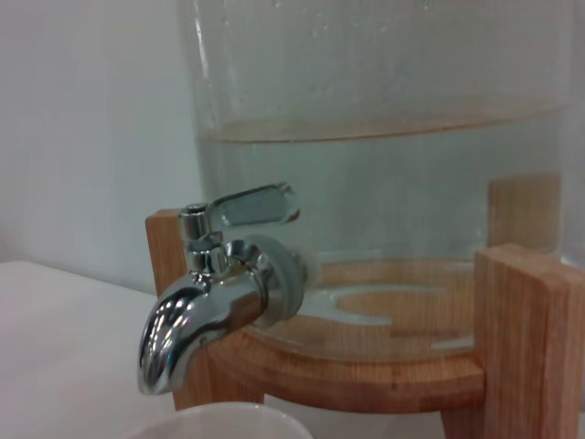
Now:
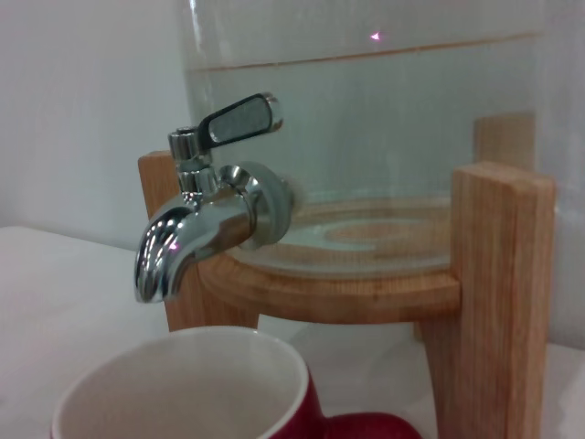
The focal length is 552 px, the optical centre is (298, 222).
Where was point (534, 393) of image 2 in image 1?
out of view
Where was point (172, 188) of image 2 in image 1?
[179, 249]
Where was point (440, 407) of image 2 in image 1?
out of view
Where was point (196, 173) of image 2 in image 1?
[206, 253]
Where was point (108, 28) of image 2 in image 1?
[117, 69]
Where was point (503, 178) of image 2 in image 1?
[532, 269]
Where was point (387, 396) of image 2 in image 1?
out of view
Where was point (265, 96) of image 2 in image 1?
[280, 186]
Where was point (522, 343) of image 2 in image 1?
out of view
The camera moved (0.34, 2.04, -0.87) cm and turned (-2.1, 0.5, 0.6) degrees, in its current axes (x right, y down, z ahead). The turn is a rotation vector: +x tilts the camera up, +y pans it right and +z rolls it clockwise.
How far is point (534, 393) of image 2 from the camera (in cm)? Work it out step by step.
Match in image 1: out of view, so can't triangulate
Depth by eye: about 18.6 cm
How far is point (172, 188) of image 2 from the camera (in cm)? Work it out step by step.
Match in image 1: (179, 249)
Lens distortion: small
With the camera's turn undone = (179, 249) rotated by (2.1, -0.5, -0.6) degrees = (174, 230)
Parallax in y = 230 - 188 = 42 px
Pixels from centre = 230 - 222 = 8 px
Depth = (focal length * move down - pixels from centre * move ahead) / parallax = (552 * 2.04 - 8 * (-0.87)) / 42 = (1126.08 - (-6.96)) / 42 = 1133.04 / 42 = 27.0 cm
